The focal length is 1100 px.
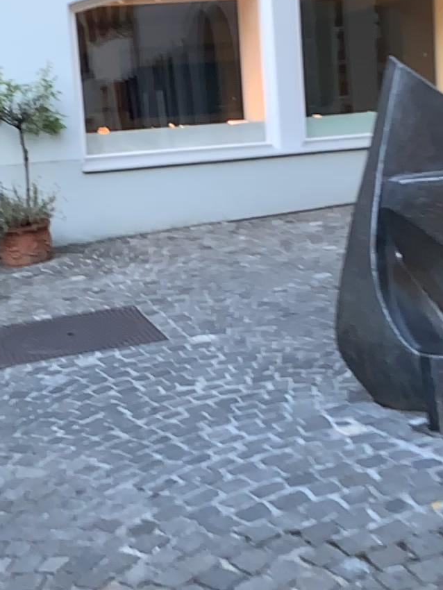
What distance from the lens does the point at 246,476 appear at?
3424 millimetres

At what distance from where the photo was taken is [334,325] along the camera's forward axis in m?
3.94

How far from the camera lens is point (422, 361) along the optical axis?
3.56 meters

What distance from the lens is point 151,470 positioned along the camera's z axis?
3577mm

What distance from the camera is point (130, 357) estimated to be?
493 centimetres

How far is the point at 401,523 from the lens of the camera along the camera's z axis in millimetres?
2940
